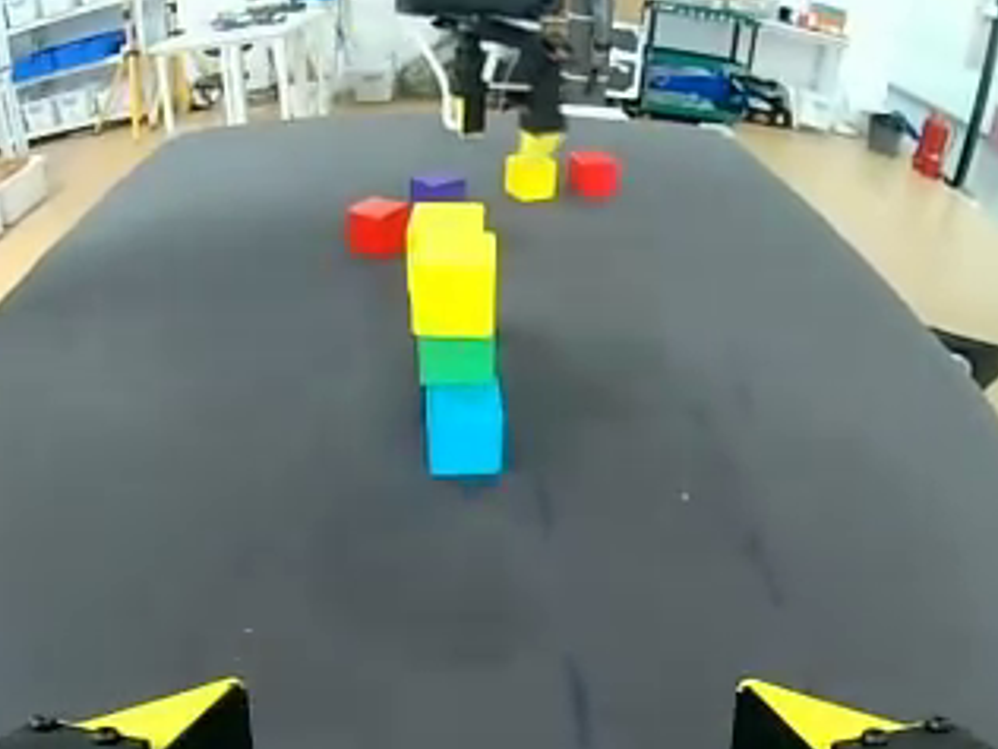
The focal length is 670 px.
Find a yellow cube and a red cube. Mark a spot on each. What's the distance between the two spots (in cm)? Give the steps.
Yellow cube: pixel (450, 276), depth: about 23.1 cm
Red cube: pixel (380, 219), depth: about 40.6 cm
Offset in the image plane: about 11.0 cm
Depth offset = 40.6 - 23.1 = 17.5 cm
Distance = sqrt(offset in the image plane^2 + depth offset^2) = sqrt(11.0^2 + 17.5^2) = 20.7 cm
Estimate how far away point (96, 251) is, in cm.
43.5
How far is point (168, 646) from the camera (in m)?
0.205
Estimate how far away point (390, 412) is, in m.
0.303
